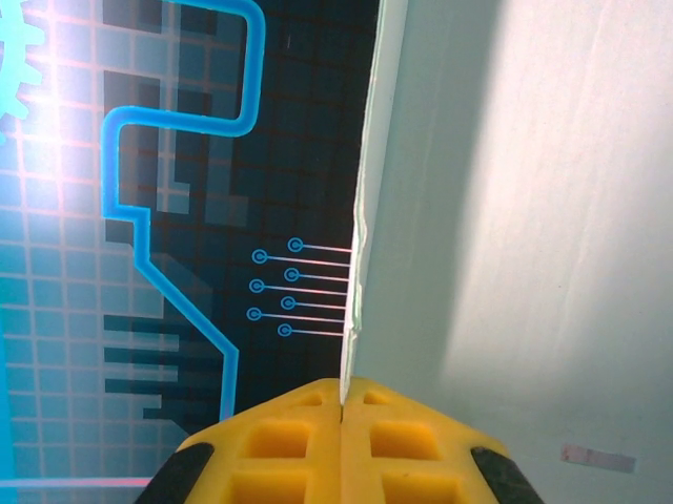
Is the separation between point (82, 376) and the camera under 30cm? no
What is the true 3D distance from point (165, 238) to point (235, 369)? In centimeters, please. Roughly 18cm.
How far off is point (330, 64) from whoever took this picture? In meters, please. I'd say 0.42m.
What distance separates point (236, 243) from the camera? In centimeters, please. Point (236, 243) sits about 46cm away.
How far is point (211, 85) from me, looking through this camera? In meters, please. It's roughly 0.41m from the lens.
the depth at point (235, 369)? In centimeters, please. 51cm.
